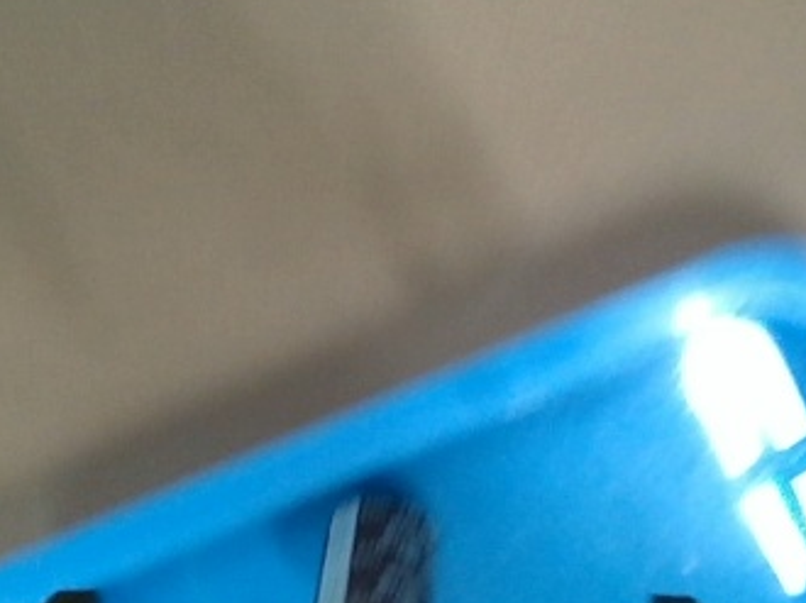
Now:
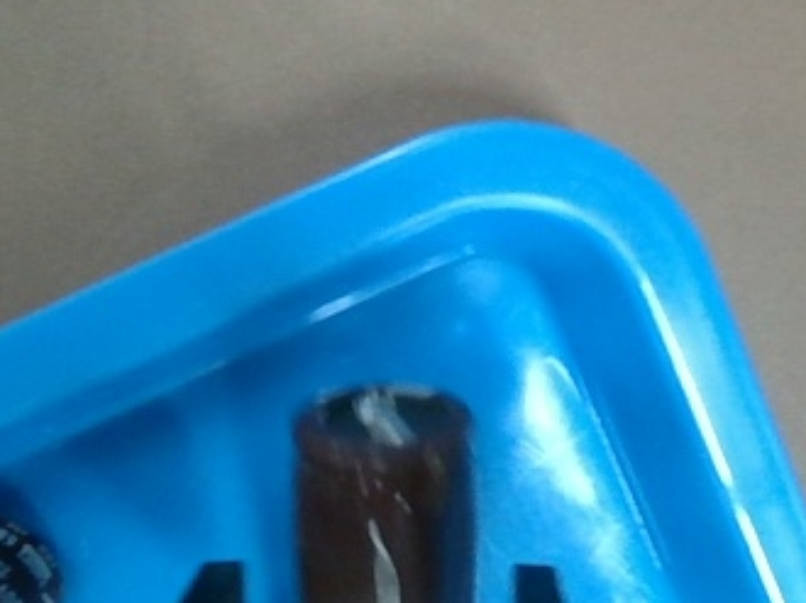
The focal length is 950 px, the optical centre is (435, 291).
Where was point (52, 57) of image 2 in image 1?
[433, 182]
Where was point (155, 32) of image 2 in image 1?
[504, 163]
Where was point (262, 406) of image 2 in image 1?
[576, 423]
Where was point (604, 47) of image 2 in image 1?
out of view
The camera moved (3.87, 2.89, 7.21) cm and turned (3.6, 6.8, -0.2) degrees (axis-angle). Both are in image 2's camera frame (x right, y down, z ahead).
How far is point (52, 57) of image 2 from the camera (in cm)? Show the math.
In image 1: (433, 182)
Lens distortion: small
With the camera's turn undone = (433, 182) rotated by (-3.6, -6.8, 0.2) degrees = (320, 241)
Shift in x = 320 - 52 = 268 px
Pixels from centre = 320 - 435 = -115 px
Depth = (focal length · move right - pixels from centre · move ahead) / shift = (950 · 3.87 - (-115) · 7.21) / 268 = (3676.5 - (-829.15)) / 268 = 4505.65 / 268 = 16.8 cm
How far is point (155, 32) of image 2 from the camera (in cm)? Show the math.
In image 1: (504, 163)
Lens distortion: small
With the camera's turn undone = (504, 163) rotated by (-3.6, -6.8, 0.2) degrees = (391, 224)
Shift in x = 391 - 155 = 236 px
Pixels from centre = 391 - 435 = -44 px
Depth = (focal length · move right - pixels from centre · move ahead) / shift = (950 · 3.87 - (-44) · 7.21) / 236 = (3676.5 - (-317.24)) / 236 = 3993.74 / 236 = 16.9 cm
